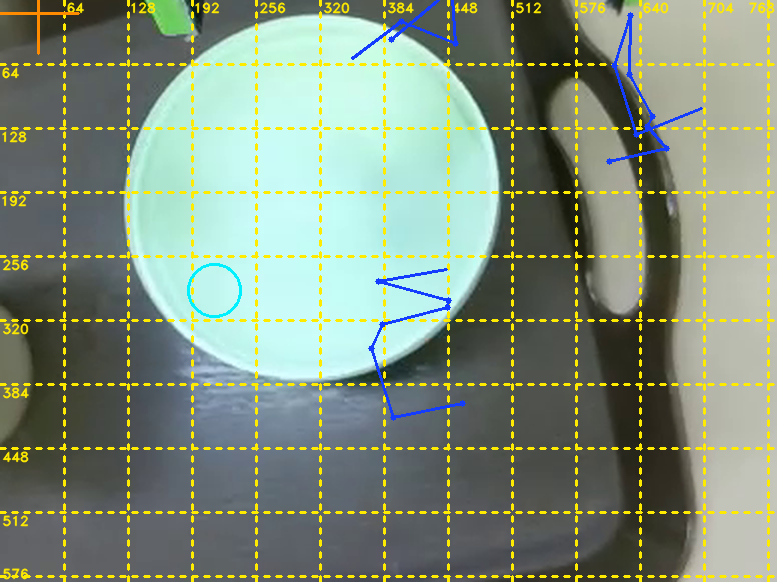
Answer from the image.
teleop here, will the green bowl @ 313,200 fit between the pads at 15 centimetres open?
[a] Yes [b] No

a

